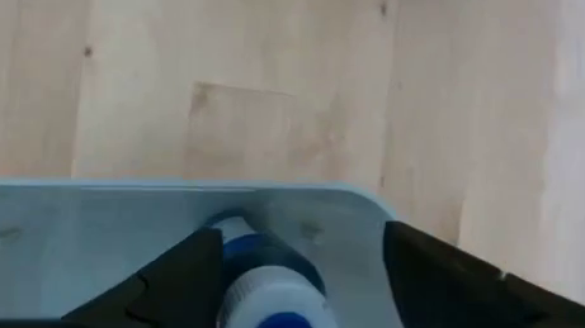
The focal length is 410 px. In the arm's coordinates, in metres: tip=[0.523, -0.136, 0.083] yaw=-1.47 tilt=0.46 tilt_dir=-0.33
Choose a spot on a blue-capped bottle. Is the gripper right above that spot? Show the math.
Blue-capped bottle: pixel (270, 315)
Spot straight below the gripper: (255, 218)
Gap right in the image ~ -0.013 m (as if seen from straight overhead; perspective puts the point's pixel right of the landing spot)
Gap up in the image ~ -0.015 m
Image right, in the arm's axes = (cos(yaw), sin(yaw)) = (cos(-1.47), sin(-1.47)) = (0.101, -0.995)
Image up, in the arm's axes = (-sin(yaw), cos(yaw)) = (0.995, 0.101)
Move = gap right * image right + gap up * image up = -0.013 * (0.101, -0.995) + (-0.015) * (0.995, 0.101) = (-0.016, 0.011) m
Target = tip + move = (0.523, -0.136) + (-0.016, 0.011) = (0.507, -0.125) m
Distance to move = sqrt((-0.016)**2 + 0.011**2) = 0.019 m
Lined up (within 0.02 m)? 0.019 < 0.02, so yes
